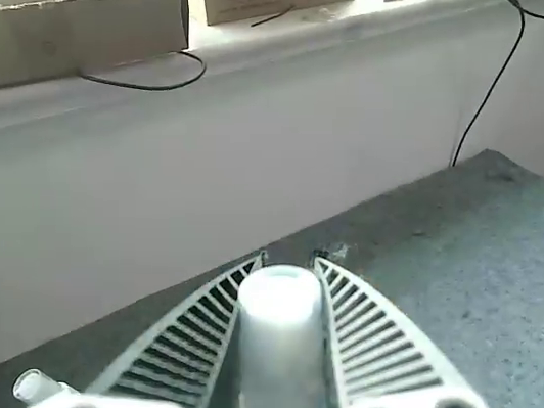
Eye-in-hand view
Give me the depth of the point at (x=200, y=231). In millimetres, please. It's 524 mm away.
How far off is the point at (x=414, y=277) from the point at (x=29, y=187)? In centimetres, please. Around 39.9 cm, point to point.
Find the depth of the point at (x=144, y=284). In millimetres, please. 517 mm.
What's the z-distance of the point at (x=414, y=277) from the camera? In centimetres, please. That's 51.9 cm.
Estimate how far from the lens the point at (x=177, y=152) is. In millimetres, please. It's roughly 462 mm from the lens.
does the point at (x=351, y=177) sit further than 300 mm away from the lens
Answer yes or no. Yes.
